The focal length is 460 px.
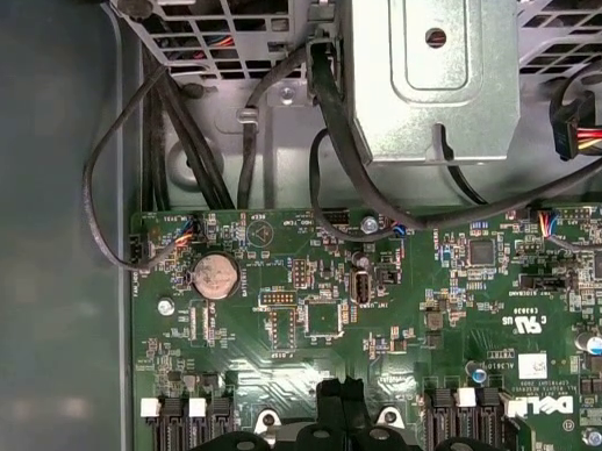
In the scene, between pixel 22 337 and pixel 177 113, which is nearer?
pixel 22 337

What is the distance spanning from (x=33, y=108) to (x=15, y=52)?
0.017 m

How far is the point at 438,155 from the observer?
0.134 metres

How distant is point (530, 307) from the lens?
0.214m

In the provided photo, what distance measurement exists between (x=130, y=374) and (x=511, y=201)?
0.190 metres

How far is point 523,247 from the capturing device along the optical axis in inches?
8.43

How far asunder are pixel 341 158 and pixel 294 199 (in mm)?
84

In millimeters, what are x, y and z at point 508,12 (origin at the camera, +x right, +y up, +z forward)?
(60, 62, 133)

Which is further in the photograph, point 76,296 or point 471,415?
point 471,415

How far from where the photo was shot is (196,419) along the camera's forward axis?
0.664 ft

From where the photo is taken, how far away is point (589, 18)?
0.531 feet

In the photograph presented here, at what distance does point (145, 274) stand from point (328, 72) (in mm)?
126

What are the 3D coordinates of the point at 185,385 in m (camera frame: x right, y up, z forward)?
(-0.053, -0.073, 0.210)

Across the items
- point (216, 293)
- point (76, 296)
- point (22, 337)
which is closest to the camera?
point (22, 337)

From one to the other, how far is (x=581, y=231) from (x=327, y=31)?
15.0cm

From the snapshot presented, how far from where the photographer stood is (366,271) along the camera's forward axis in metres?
0.201

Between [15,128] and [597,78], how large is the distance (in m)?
0.250

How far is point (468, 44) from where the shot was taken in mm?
132

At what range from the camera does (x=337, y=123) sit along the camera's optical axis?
0.140 m

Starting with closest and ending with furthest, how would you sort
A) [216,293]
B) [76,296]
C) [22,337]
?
[22,337]
[76,296]
[216,293]

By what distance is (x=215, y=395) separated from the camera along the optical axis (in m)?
0.209

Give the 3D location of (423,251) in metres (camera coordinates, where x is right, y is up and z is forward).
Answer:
(0.056, -0.012, 0.213)

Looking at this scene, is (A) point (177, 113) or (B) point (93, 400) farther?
(A) point (177, 113)
